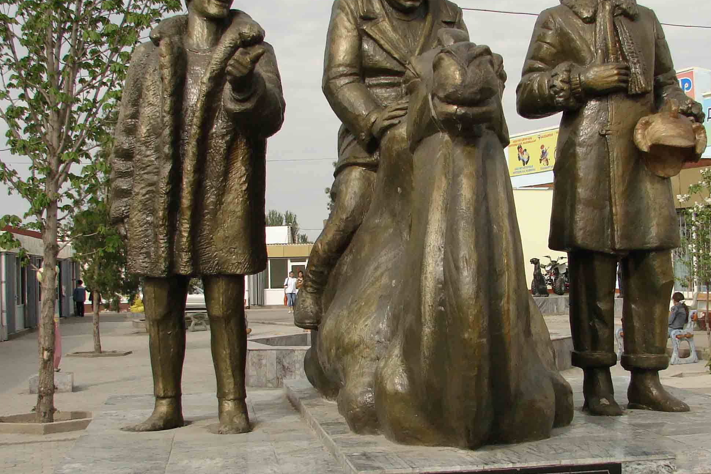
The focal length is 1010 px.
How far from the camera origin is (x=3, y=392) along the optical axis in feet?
49.5

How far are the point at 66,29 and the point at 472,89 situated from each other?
882cm

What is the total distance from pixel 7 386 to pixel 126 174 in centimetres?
1252

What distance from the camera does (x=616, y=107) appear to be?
4.49 metres

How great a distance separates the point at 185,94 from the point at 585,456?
231 centimetres

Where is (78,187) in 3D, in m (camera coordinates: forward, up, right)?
(11.28, 0.55, -3.06)

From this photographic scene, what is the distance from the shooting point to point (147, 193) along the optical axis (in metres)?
4.44

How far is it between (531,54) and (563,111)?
1.13 ft

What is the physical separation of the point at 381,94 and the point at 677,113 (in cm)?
141

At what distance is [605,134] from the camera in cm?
447

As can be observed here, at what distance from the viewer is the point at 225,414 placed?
180 inches

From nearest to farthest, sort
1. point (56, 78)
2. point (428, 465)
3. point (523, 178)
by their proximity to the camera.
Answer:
point (428, 465) → point (56, 78) → point (523, 178)

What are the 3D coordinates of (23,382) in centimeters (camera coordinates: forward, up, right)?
(1661, -237, -540)

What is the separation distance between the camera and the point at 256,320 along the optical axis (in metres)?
31.1

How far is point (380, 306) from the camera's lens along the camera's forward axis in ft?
14.4

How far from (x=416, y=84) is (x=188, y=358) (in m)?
16.3

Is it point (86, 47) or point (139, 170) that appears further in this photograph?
point (86, 47)

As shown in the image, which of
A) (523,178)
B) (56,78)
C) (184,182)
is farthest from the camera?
(523,178)

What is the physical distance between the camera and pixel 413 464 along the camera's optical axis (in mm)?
3359

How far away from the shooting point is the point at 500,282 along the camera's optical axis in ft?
11.7

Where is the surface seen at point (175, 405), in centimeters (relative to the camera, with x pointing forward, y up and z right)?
(476, -79, -84)

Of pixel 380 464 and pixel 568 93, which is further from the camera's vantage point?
pixel 568 93

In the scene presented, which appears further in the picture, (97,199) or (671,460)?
(97,199)
